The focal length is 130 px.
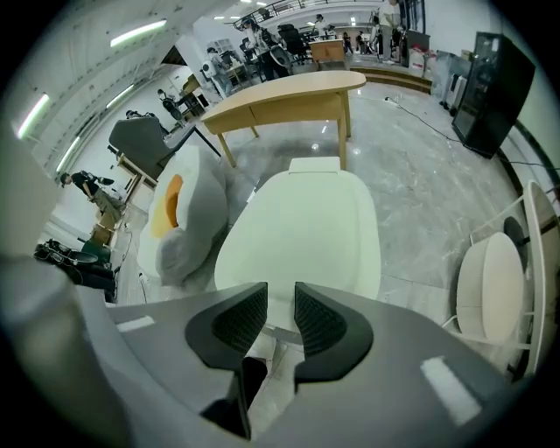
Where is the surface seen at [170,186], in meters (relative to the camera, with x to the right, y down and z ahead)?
(-0.631, -0.187, 0.613)

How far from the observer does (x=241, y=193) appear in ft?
2.833

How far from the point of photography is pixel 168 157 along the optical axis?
750 mm

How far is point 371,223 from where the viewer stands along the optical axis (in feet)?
0.499

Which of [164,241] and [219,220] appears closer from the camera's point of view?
[164,241]

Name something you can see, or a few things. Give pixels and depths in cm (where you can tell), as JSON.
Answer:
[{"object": "trash bin", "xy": [302, 235]}, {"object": "egg-shaped cushion seat", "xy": [178, 220], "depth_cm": 44.2}]

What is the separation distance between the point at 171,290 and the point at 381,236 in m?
1.276

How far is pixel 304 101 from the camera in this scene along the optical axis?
1.321 ft

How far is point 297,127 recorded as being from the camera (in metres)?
1.041

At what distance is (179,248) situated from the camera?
1.489 ft

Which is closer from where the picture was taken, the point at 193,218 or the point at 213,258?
the point at 193,218

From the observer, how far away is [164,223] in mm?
658

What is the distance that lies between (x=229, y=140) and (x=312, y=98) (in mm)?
1271

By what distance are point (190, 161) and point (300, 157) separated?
26.23 inches

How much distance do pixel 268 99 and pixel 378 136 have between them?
32.75 inches

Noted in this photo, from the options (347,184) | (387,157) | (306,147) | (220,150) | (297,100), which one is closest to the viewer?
(347,184)

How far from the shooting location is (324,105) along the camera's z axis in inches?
15.52

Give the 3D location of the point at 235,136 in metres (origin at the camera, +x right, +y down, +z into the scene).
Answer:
(-0.519, -0.971, 1.341)
